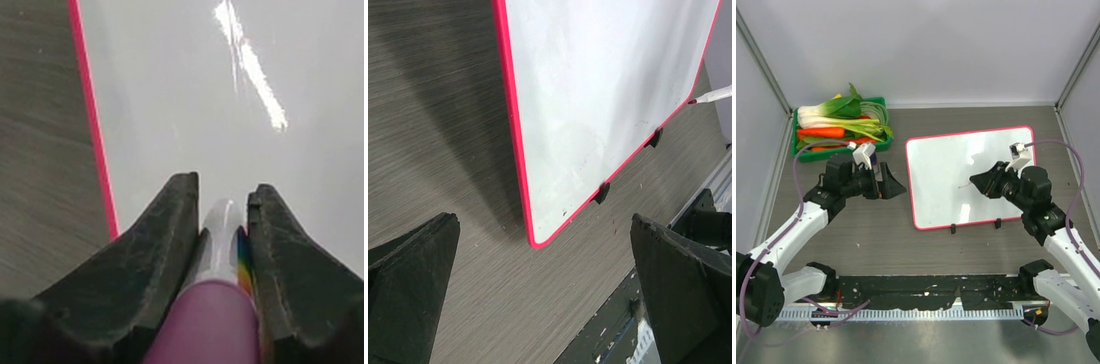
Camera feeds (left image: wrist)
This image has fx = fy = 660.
Query: i need the depth for the marker at pixel (228, 260)
Tell me briefly.
Result: The depth is 4.3in.
Query: Estimate how far from the lens the spot at pixel (310, 44) is. Tell me briefly.
Result: About 9.3in.
Query: Distance of the marker at pixel (228, 260) relative to the spot at pixel (247, 162)? Tell me briefly.
Result: Roughly 7.2in in a straight line.
Query: Tell me if the spot at pixel (247, 162) is nearer to the camera than 25in.
Result: Yes.
Query: How far is the spot at pixel (258, 51) from where the picture was taken? Tell me briefly.
Result: Roughly 10.0in.
Query: The spot at pixel (346, 125) is how far from the camera? Tell me briefly.
Result: It's about 9.6in away.
Query: How much more distant than the spot at pixel (167, 285) is the spot at pixel (339, 239)? Tell me briefly.
Result: Depth difference is 7.1in.
